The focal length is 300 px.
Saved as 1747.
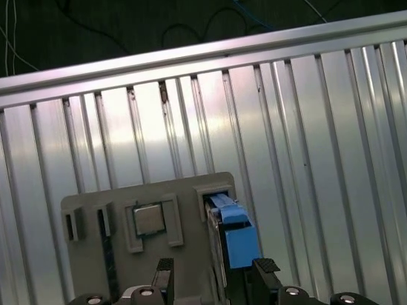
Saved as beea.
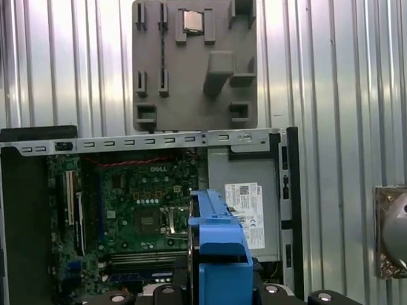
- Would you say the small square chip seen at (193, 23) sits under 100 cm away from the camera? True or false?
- True
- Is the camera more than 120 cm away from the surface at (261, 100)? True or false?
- False
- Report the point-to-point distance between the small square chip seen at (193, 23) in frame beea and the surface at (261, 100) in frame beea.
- Around 17.0 cm
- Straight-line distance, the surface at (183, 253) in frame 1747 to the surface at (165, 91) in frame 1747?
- Around 19.9 cm
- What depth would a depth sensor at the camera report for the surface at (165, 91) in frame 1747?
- Around 36.7 cm
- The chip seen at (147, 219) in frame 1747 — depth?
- Around 33.7 cm
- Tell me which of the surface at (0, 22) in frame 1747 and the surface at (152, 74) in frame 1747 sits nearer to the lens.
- The surface at (152, 74) in frame 1747
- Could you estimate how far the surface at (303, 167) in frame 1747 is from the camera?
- Around 37.1 cm
